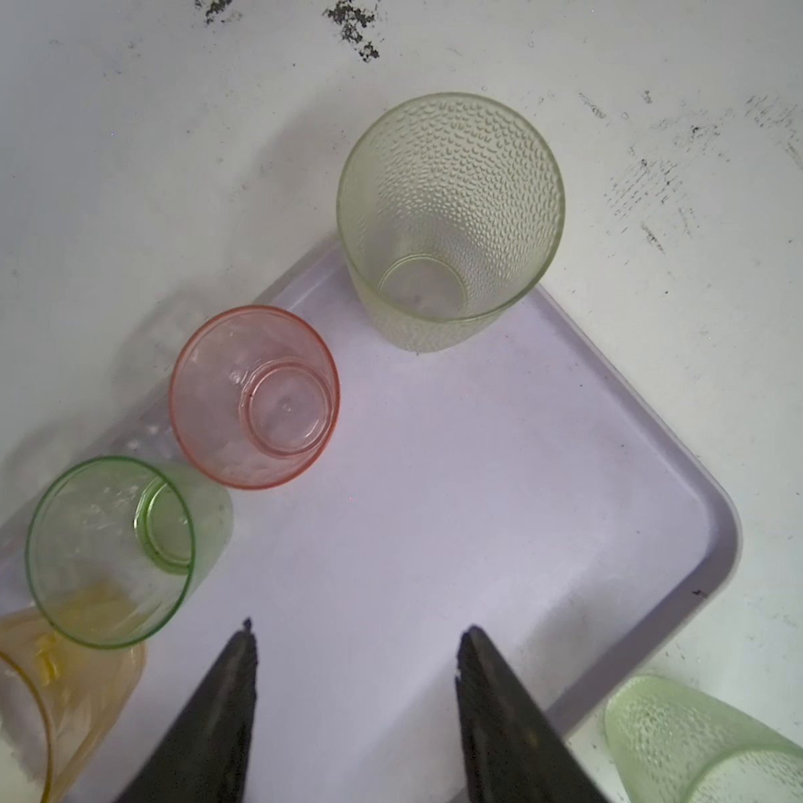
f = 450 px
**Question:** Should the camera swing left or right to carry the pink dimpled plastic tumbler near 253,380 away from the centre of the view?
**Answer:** right

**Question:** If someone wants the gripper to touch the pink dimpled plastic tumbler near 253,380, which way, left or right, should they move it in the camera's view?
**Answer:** left

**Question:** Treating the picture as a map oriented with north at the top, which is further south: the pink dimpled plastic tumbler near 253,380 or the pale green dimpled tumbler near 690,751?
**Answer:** the pale green dimpled tumbler

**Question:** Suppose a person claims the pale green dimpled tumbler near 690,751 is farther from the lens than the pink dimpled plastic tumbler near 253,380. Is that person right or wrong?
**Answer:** wrong

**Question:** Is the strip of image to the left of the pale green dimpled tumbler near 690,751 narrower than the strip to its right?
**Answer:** no

